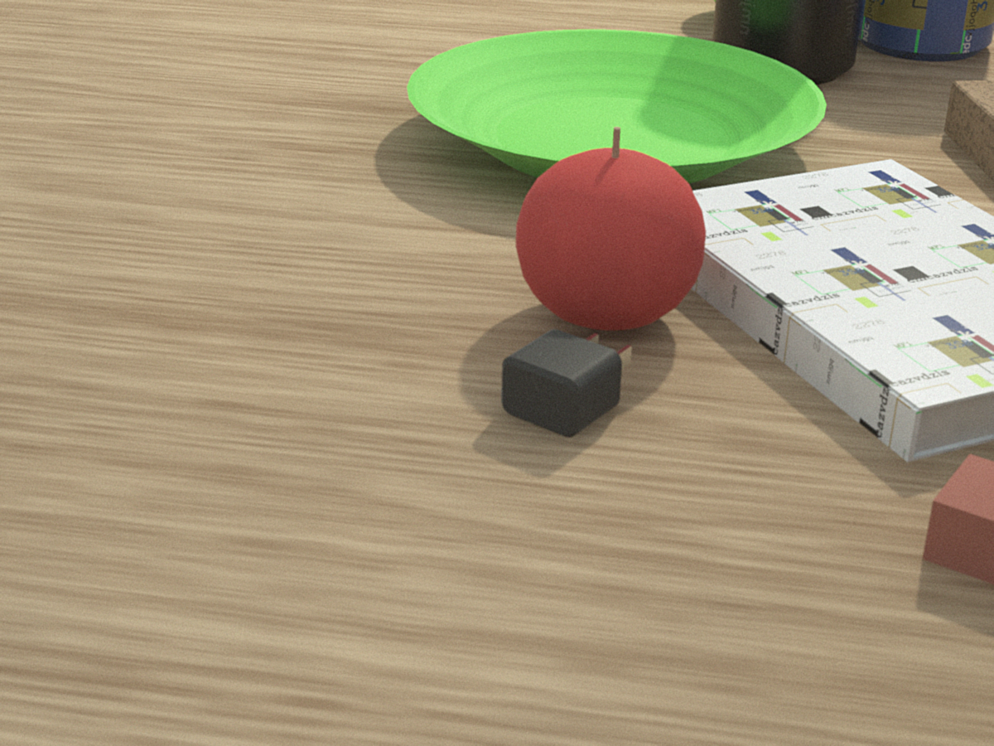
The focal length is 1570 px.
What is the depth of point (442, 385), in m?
0.505
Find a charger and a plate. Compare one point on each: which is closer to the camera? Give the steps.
Charger: at (562, 381), depth ≈ 46.8 cm
Plate: at (610, 89), depth ≈ 74.8 cm
Depths: 46.8 < 74.8
Closer: charger
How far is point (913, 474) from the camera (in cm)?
46.3
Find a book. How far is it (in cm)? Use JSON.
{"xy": [865, 295], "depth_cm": 52.7}
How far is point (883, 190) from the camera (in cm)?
61.0
